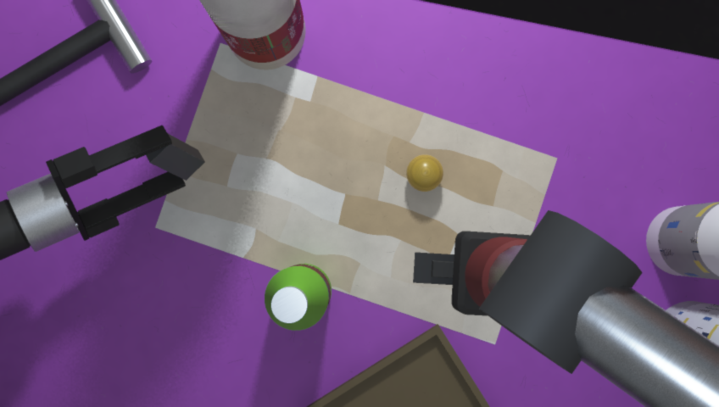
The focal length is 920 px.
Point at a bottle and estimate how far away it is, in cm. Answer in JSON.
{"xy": [298, 296], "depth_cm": 77.3}
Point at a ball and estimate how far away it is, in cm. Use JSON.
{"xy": [425, 173], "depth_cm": 97.0}
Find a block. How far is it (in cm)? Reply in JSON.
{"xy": [177, 158], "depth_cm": 91.2}
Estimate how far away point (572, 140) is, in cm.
101.3
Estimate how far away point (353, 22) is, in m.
1.017
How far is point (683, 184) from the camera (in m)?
1.011
